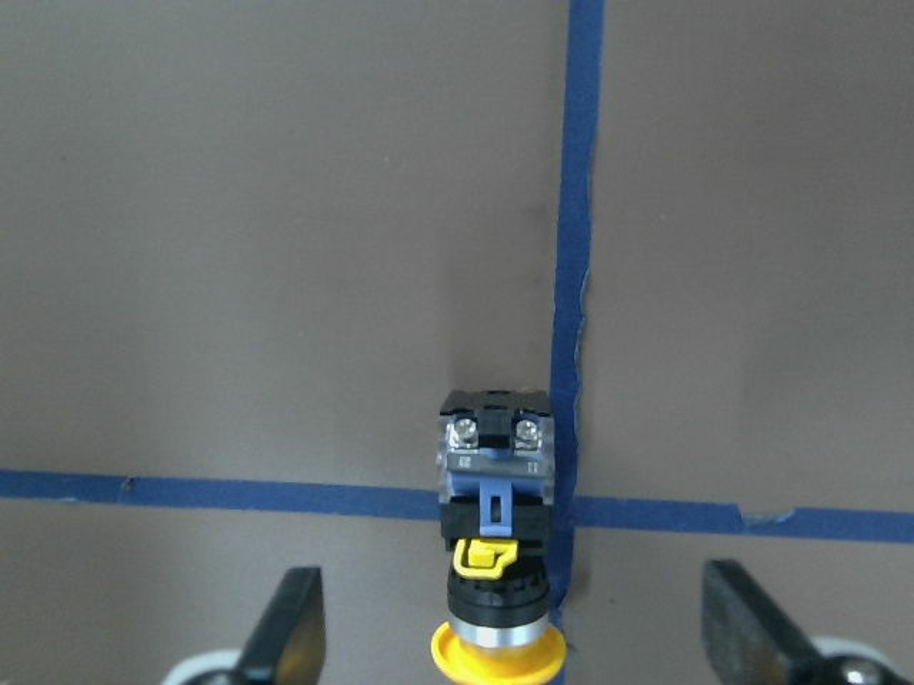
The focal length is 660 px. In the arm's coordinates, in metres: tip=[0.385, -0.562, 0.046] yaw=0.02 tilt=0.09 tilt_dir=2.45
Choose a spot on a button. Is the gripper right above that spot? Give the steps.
Button: at (494, 548)
Going straight down, the gripper lands at: (509, 568)
Offset right in the picture ≈ -0.004 m
Offset up in the picture ≈ 0.004 m
Picture right, in the arm's axes = (cos(yaw), sin(yaw)) = (cos(0.02), sin(0.02)) = (1.000, 0.020)
Picture up, in the arm's axes = (-sin(yaw), cos(yaw)) = (-0.020, 1.000)
Move = offset right * picture right + offset up * picture up = -0.004 * (1.000, 0.020) + 0.004 * (-0.020, 1.000) = (-0.004, 0.004) m
Target = tip + move = (0.385, -0.562) + (-0.004, 0.004) = (0.381, -0.558) m
Length of the move = sqrt((-0.004)^2 + 0.004^2) = 0.006 m
Lined up (within 0.02 m)? 0.006 < 0.02, so yes
